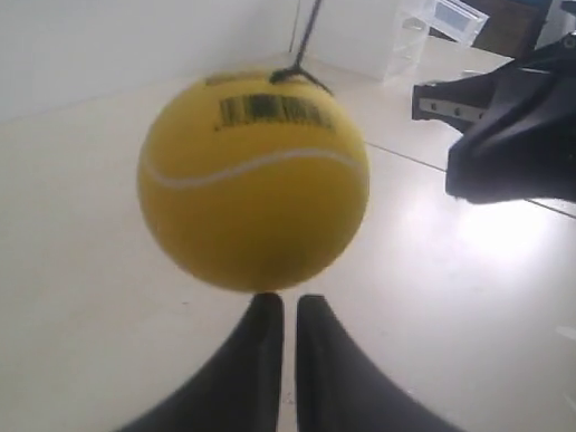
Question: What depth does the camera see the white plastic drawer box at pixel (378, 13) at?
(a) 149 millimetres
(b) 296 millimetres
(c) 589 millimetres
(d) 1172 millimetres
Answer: d

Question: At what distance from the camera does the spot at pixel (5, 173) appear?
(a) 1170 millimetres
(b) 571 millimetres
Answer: b

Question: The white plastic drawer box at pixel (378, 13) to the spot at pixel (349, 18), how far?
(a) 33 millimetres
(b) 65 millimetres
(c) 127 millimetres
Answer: b

